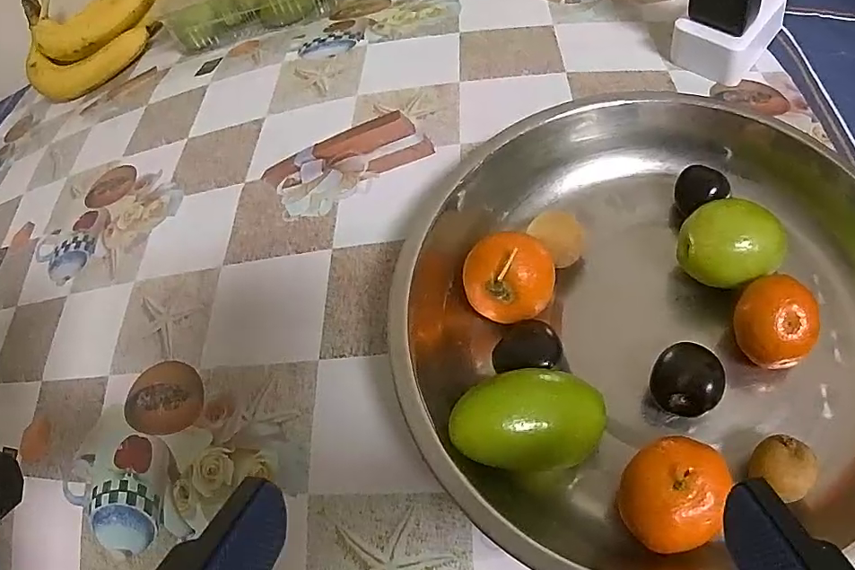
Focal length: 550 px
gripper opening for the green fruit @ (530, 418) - 3.4 centimetres.
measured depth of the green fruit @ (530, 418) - 17.8 centimetres.
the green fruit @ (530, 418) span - 5.3 centimetres.
